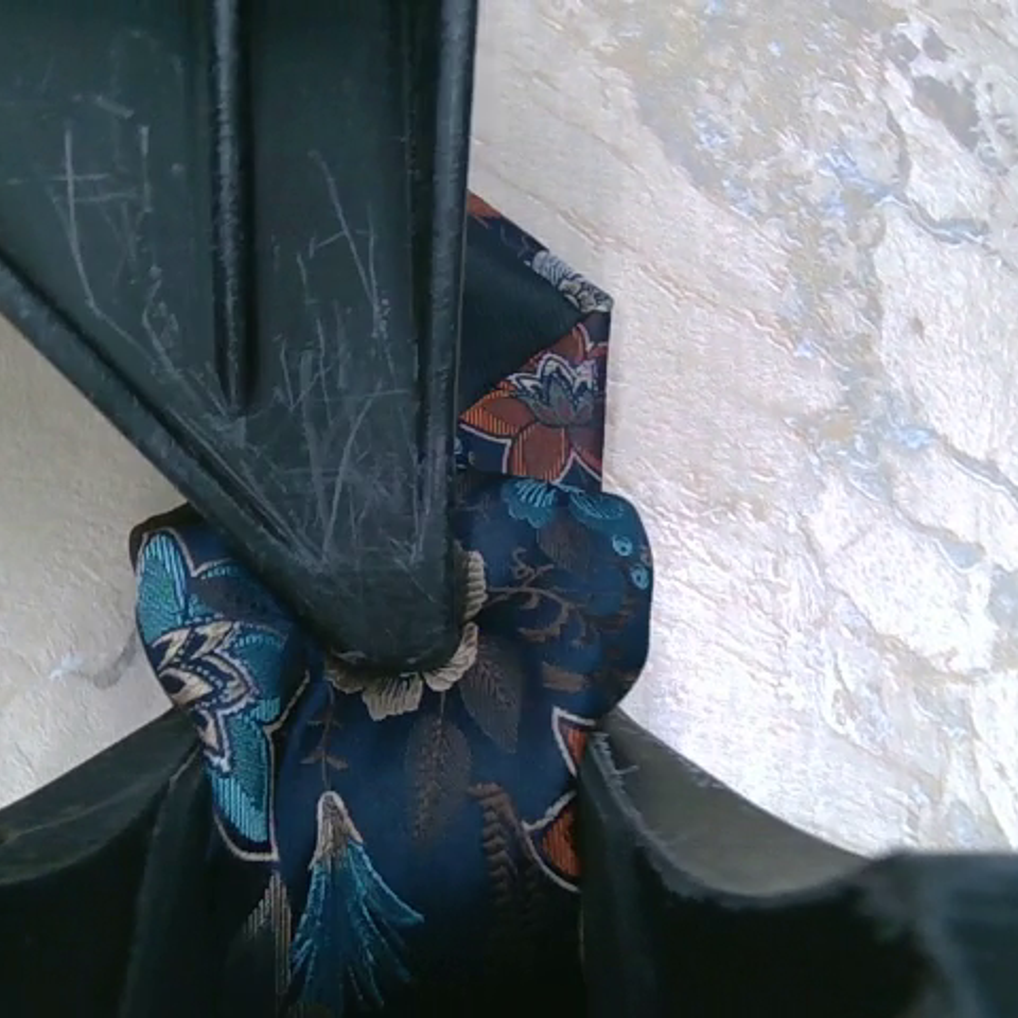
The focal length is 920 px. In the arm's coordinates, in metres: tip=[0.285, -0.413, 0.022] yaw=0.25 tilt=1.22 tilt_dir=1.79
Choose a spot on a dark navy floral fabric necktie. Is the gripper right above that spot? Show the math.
Dark navy floral fabric necktie: pixel (395, 868)
Going straight down, the gripper lands at: (416, 663)
Offset right in the image ≈ -0.003 m
Offset up in the image ≈ -0.031 m
Image right, in the arm's axes = (cos(yaw), sin(yaw)) = (cos(0.25), sin(0.25)) = (0.969, 0.247)
Image up, in the arm's axes = (-sin(yaw), cos(yaw)) = (-0.247, 0.969)
Move = offset right * image right + offset up * image up = -0.003 * (0.969, 0.247) + (-0.031) * (-0.247, 0.969) = (0.005, -0.031) m
Goal = tip + move = (0.285, -0.413) + (0.005, -0.031) = (0.290, -0.444) m
Length of the move = sqrt(0.005^2 + (-0.031)^2) = 0.031 m
Lined up (within 0.02 m)? 0.031 >= 0.02, so no
